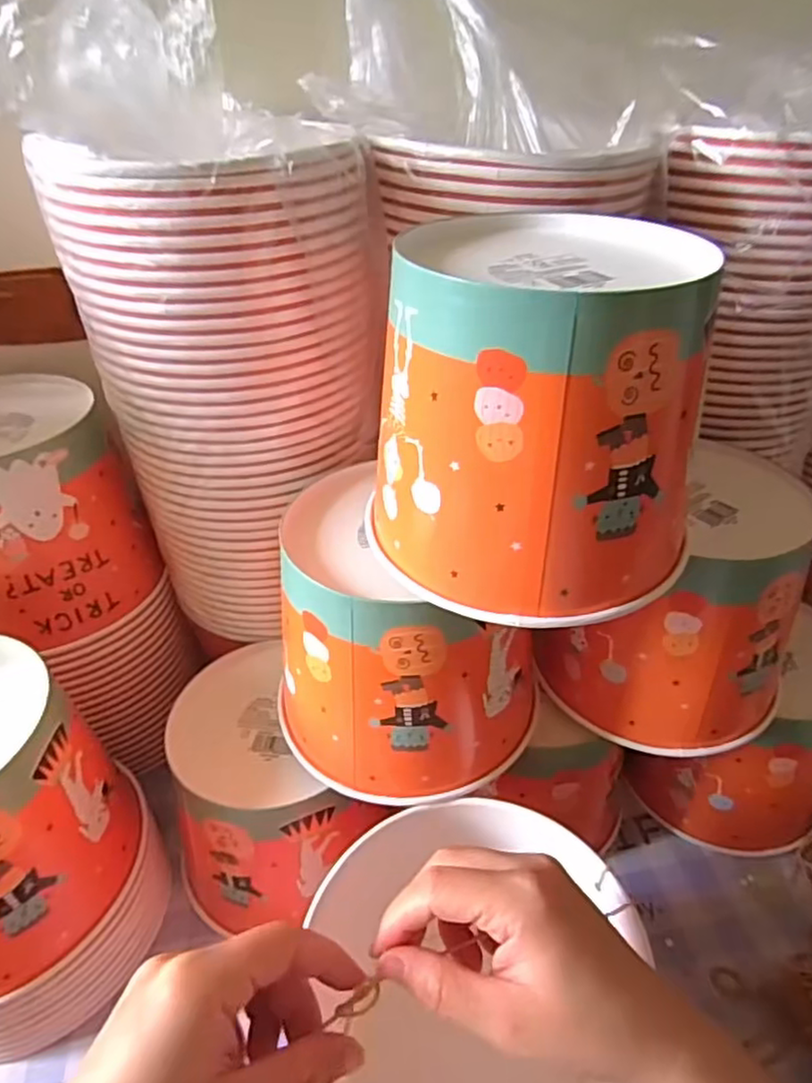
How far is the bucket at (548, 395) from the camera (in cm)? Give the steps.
Edge pixels: (545, 212), (545, 627)
Actual size ≈ 18.5 cm
Size in pixels = 627 - 212 = 415 px
Focal length ≈ 660 px
Distance from the camera = focal length · actual size / size in pixels = 660 · 18.5 / 415 = 29.4 cm
